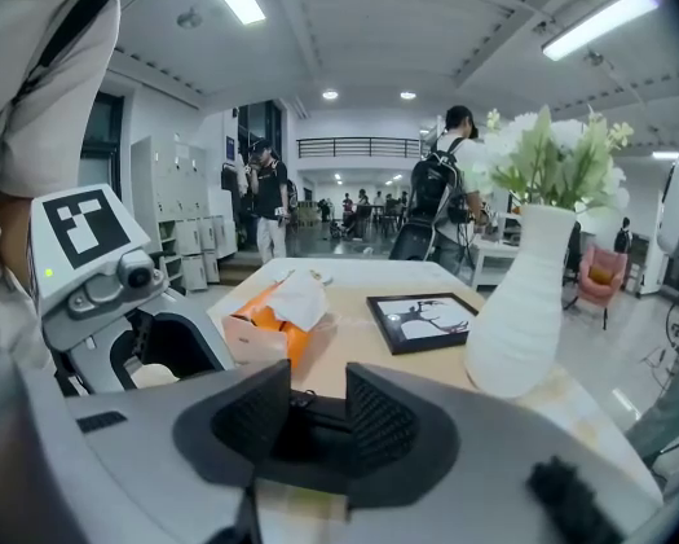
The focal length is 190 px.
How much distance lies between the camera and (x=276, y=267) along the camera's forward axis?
59.4 centimetres

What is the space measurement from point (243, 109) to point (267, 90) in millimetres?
1636

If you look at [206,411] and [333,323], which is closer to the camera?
[206,411]

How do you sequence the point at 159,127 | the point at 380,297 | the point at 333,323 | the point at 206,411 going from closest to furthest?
1. the point at 206,411
2. the point at 333,323
3. the point at 380,297
4. the point at 159,127

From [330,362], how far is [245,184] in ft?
12.377

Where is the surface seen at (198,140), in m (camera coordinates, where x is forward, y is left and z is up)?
(2.165, 2.110, 2.009)

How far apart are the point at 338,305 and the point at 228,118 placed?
4229 mm

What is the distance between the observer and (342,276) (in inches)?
21.21

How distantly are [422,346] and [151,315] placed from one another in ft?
1.012

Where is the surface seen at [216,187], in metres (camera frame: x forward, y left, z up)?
(2.484, 1.860, 1.299)

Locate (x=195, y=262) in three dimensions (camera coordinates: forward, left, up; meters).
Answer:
(1.971, 1.709, 0.108)

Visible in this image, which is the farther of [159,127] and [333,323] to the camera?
[159,127]

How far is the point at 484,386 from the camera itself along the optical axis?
17.7 centimetres

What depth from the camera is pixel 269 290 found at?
0.259 meters

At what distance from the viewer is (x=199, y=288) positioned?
6.751ft

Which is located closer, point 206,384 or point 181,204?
point 206,384

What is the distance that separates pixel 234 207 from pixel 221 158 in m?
0.915

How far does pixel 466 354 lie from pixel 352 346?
0.151 metres

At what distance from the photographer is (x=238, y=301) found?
37.5 centimetres

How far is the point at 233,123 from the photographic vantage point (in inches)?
111.57

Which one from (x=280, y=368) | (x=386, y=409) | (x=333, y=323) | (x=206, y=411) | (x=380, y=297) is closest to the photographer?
(x=206, y=411)

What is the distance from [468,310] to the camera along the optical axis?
1.144 feet

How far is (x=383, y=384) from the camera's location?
0.250 ft
